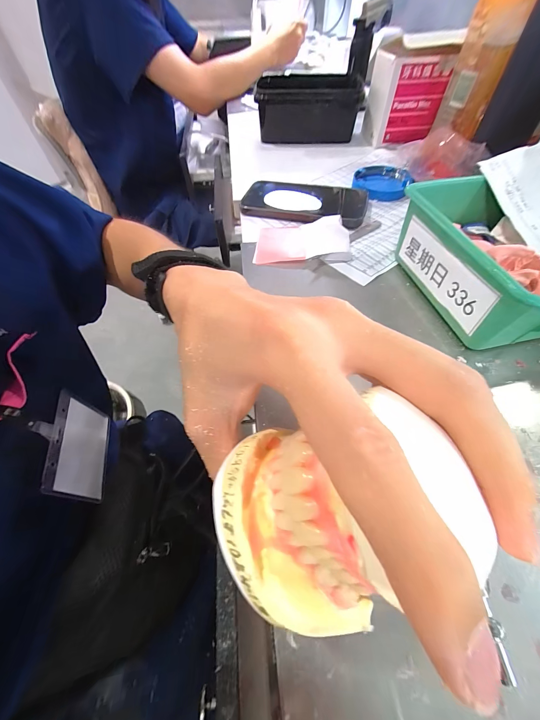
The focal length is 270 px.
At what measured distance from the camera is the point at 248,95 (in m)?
0.633

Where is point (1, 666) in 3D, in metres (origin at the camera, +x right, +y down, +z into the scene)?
(-0.208, 0.237, 0.209)

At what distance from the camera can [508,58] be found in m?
0.319

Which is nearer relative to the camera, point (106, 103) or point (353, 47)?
point (353, 47)

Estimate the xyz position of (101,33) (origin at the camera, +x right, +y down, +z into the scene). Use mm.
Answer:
(-383, -742, 612)

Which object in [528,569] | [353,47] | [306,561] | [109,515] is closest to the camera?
[306,561]

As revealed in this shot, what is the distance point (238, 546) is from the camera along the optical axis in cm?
8.4

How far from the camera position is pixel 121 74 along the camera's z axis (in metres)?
0.657

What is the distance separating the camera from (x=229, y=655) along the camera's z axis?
0.191 metres

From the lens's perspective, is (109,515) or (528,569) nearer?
(528,569)

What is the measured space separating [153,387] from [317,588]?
132.8 centimetres

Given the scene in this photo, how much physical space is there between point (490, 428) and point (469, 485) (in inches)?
0.70

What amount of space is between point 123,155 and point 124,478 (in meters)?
0.929

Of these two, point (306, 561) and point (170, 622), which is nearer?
point (306, 561)

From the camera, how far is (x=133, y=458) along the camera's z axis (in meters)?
0.357

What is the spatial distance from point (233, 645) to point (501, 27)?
660mm

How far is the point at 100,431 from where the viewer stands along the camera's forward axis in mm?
322

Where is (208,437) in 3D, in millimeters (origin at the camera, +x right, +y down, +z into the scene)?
(-26, 33, 114)

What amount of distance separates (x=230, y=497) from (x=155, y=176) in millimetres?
1029

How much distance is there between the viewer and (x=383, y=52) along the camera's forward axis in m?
0.416

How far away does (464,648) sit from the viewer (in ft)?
0.143

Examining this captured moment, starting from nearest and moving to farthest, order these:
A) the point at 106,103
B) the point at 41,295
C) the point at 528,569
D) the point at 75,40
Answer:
1. the point at 528,569
2. the point at 41,295
3. the point at 75,40
4. the point at 106,103

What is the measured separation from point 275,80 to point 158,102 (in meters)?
0.380
